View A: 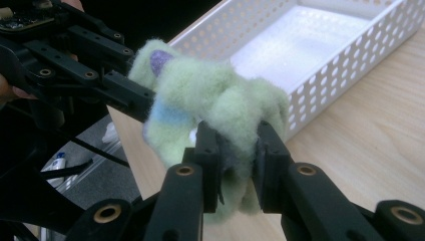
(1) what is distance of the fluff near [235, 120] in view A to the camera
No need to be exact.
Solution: 8 centimetres.
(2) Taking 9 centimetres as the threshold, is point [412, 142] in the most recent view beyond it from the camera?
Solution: Yes
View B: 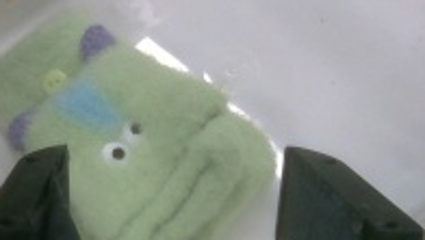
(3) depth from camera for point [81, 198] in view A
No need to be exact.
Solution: Maybe 122 centimetres.
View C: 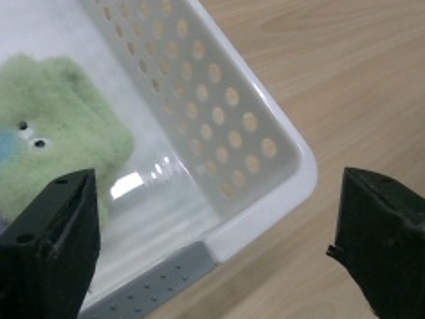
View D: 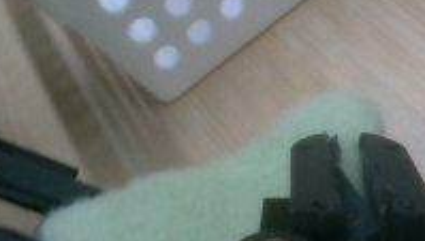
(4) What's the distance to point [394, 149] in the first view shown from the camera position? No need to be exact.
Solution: Maybe 20 centimetres.
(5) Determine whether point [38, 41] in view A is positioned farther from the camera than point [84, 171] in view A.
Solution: No
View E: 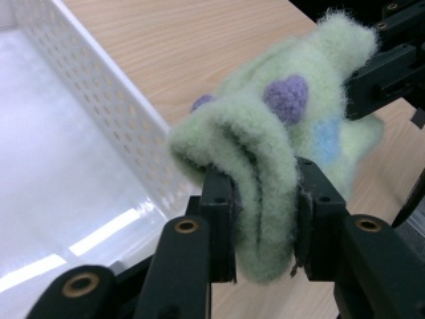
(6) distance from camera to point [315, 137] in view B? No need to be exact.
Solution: It's roughly 21 centimetres from the lens.
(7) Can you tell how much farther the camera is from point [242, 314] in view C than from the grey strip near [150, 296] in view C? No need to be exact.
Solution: Approximately 9 centimetres.
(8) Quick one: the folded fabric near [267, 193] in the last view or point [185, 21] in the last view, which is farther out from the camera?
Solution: Point [185, 21] in the last view.
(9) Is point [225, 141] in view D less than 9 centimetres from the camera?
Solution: No
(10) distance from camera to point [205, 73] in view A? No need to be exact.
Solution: That's 10 centimetres.
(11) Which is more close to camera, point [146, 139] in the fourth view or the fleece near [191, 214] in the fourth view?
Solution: The fleece near [191, 214] in the fourth view is closer.
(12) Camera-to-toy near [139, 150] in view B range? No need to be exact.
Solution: Looks like 17 centimetres.
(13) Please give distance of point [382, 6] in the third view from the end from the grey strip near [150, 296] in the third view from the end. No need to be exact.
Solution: Straight line: 40 centimetres.
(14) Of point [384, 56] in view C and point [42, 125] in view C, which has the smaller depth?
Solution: Point [42, 125] in view C, it seems.
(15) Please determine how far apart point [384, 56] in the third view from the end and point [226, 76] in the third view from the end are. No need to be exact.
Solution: I get 24 centimetres.
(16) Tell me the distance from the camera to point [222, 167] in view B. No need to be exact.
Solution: Point [222, 167] in view B sits about 16 centimetres away.
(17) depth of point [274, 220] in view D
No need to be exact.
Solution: Point [274, 220] in view D sits about 8 centimetres away.
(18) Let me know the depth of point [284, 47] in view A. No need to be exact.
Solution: Maybe 34 centimetres.
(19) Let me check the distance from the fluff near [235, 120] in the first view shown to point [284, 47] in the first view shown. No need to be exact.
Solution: 30 centimetres or so.
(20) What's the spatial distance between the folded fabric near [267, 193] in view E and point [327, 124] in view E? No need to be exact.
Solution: It's about 4 centimetres.
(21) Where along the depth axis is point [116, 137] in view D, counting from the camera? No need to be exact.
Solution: About 20 centimetres from the camera.
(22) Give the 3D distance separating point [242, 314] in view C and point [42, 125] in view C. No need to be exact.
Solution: 14 centimetres or so.
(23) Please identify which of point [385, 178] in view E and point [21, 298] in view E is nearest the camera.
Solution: Point [21, 298] in view E.
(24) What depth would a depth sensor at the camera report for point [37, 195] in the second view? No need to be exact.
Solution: Its depth is about 8 centimetres.
